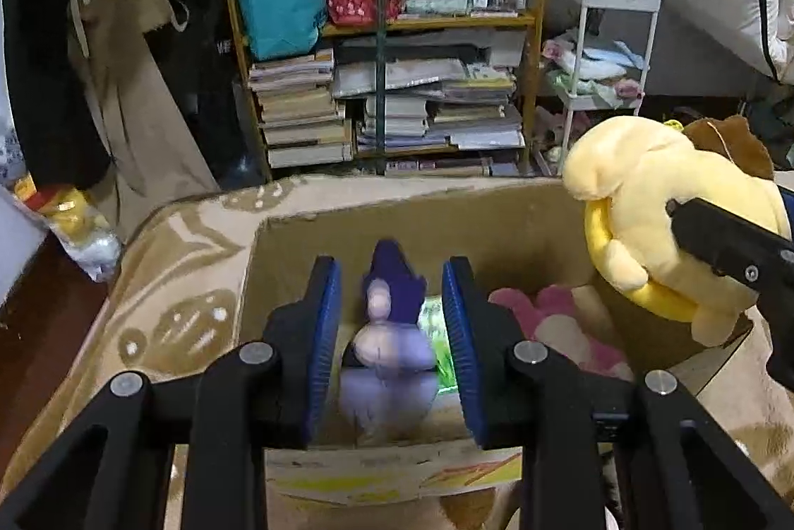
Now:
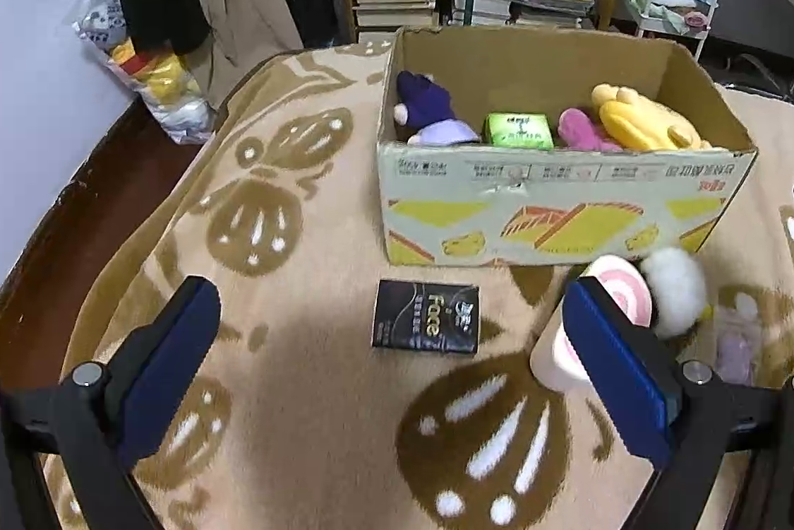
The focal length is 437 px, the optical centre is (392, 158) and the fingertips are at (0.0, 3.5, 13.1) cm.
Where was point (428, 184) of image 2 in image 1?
[310, 472]
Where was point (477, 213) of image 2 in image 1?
[382, 480]
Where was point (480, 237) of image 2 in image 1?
[394, 492]
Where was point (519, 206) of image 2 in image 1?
[434, 471]
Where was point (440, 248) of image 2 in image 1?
[347, 500]
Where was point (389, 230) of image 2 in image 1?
[281, 493]
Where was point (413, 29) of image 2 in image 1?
[276, 219]
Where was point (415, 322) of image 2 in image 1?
out of view
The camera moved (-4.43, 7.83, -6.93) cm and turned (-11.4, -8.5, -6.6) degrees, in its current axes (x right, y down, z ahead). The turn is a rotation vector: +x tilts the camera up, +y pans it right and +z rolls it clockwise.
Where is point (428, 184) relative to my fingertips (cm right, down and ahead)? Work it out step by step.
Same point in image 1: (310, 472)
Lens distortion: too large to triangulate
Depth by eye ≈ 23.6 cm
Right of the camera = (x - centre x) * depth / focal length = (428 - 392) * 23.6 / 437 = 1.9 cm
Down from the camera = (y - centre y) * depth / focal length = (184 - 158) * 23.6 / 437 = 1.4 cm
Offset = (right, down, depth) - fingertips = (1.9, 1.4, 23.6) - (0.0, 3.5, 13.1) = (1.9, -2.1, 10.5) cm
Between the fingers? no
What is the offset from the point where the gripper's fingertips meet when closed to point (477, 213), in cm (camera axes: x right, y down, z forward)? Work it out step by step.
Same point in image 1: (382, 480)
Lens distortion: too large to triangulate
Depth by eye ≈ 24.9 cm
Right of the camera ≈ 5.0 cm
Down from the camera ≈ 3.2 cm
Offset = (right, down, depth) - fingertips = (5.0, 3.2, 24.9) - (0.0, 3.5, 13.1) = (5.0, -0.3, 11.8) cm
Between the fingers? no
